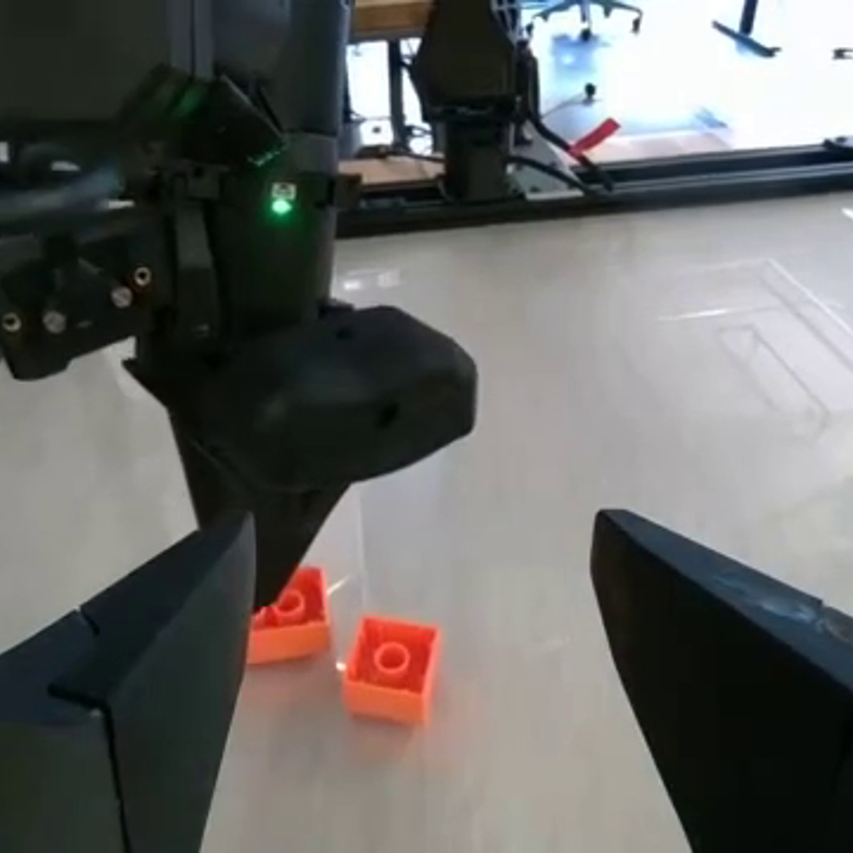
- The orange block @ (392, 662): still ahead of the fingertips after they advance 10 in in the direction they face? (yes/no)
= no
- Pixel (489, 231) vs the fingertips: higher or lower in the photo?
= higher
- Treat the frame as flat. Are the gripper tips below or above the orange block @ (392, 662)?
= above
